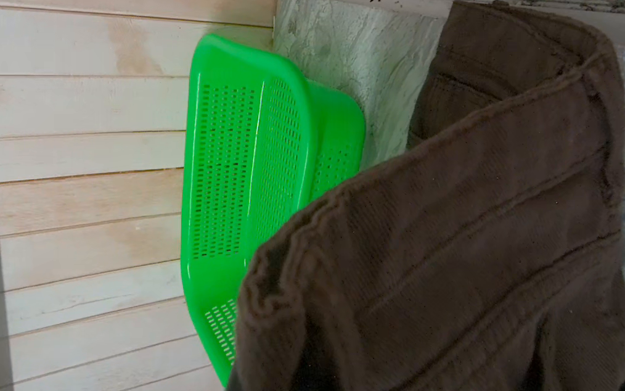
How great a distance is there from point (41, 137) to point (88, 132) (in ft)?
0.165

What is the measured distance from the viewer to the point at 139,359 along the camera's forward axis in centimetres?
64.9

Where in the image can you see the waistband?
(466,263)

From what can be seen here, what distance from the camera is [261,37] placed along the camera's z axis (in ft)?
1.757

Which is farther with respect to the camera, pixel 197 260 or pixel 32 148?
pixel 197 260

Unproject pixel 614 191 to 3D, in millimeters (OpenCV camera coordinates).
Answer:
(146, -4, 224)

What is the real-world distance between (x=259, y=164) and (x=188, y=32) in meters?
0.187

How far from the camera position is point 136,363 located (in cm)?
64.9

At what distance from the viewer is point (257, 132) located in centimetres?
55.7

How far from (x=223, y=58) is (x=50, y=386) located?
1.637 feet

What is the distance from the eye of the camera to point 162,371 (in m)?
0.685

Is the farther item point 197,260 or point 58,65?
point 197,260

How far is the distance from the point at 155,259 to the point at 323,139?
36.6 centimetres

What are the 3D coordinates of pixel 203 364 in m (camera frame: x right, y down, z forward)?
(-0.191, 0.265, 0.727)

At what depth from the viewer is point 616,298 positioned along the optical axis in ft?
0.795

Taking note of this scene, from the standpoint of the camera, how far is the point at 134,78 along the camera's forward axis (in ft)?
1.541

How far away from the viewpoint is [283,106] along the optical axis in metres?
0.498

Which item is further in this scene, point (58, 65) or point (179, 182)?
point (179, 182)
